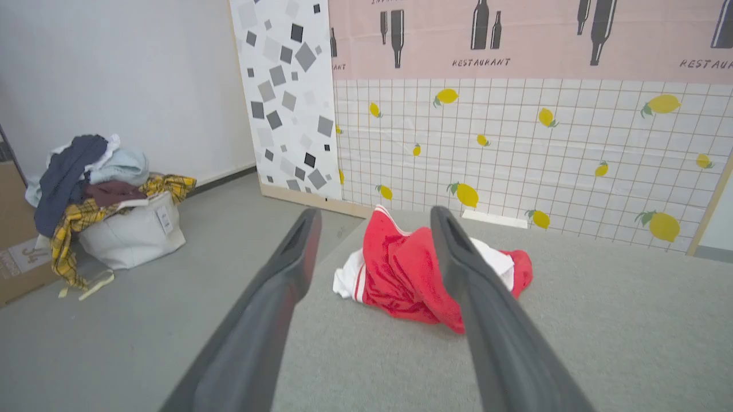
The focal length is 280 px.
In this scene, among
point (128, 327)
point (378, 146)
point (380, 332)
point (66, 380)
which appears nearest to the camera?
point (380, 332)

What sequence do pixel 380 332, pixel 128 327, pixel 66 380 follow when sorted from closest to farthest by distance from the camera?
pixel 380 332 < pixel 66 380 < pixel 128 327

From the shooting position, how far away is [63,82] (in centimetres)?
107.6

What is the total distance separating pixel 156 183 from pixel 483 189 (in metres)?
1.296

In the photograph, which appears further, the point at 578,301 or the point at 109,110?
the point at 109,110

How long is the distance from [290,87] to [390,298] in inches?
44.60

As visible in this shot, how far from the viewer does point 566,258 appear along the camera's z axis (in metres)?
0.431

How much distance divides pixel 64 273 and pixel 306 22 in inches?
50.01

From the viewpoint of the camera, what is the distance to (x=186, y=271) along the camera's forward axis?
1.053 m

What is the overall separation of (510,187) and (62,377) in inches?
56.43

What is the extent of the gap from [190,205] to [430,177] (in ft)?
4.437

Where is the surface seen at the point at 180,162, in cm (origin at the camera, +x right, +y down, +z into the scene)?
(-104.4, -18.6, 156.3)

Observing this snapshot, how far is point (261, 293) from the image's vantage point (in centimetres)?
7.1

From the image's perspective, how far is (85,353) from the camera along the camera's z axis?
735mm

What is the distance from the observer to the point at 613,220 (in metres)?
0.865

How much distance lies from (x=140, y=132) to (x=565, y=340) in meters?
1.773

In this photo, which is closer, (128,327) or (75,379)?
(75,379)

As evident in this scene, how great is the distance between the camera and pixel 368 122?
1132mm

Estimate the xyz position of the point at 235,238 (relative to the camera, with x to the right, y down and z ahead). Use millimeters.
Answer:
(-585, 196, 1251)

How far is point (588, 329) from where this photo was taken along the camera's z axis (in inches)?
12.08

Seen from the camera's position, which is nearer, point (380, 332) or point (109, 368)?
point (380, 332)

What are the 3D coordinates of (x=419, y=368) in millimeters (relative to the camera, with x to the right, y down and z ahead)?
(57, 183, 288)

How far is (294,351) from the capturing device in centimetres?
32.5
